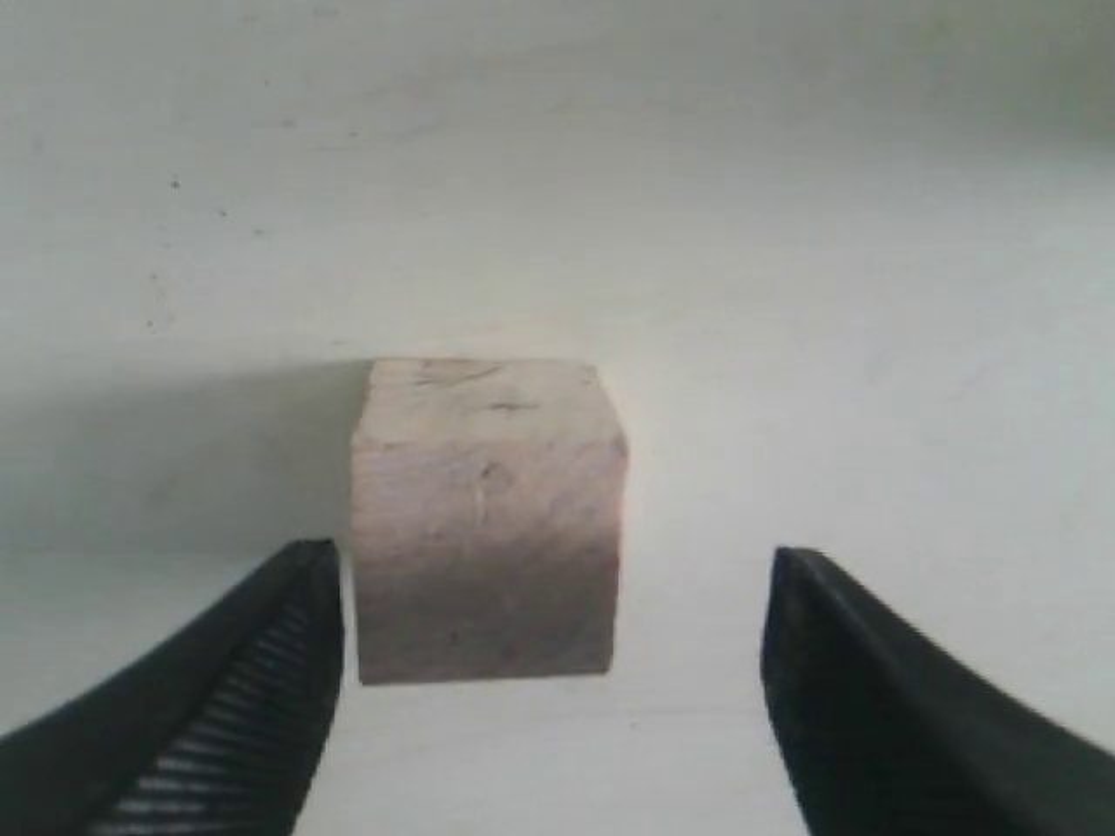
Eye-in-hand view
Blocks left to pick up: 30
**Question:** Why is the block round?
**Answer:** It isn't round; it's square-edged.

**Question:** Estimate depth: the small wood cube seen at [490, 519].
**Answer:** 4.7 inches

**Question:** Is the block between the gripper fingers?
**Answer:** Yes, the block sits between the two fingers.

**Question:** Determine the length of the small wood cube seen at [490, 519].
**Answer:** 2.1 inches

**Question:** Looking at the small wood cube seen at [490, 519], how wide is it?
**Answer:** 1.5 inches

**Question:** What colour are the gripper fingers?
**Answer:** Black or dark grey.

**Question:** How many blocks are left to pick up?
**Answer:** 30 blocks.

